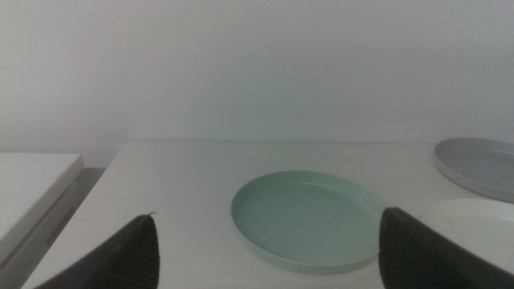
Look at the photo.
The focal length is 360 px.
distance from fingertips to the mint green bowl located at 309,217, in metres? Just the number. 0.335
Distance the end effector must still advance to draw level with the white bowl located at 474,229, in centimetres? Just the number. 26.5
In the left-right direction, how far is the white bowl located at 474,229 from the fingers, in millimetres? right by 252
